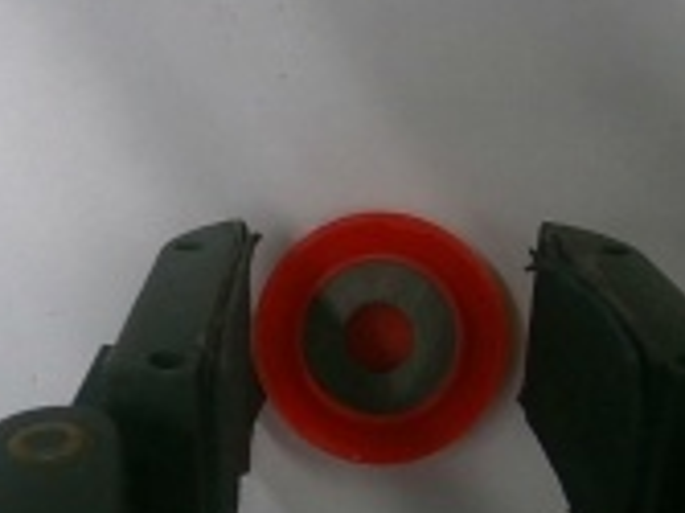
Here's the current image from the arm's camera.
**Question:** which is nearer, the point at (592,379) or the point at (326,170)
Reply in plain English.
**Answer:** The nearer one is the point at (592,379).

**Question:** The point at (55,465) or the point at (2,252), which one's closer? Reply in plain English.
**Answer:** The point at (55,465) sits closer.

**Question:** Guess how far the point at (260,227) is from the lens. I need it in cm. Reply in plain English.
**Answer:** It's about 11.2 cm away.

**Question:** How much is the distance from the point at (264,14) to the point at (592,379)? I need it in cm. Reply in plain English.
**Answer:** They're about 6.3 cm apart.

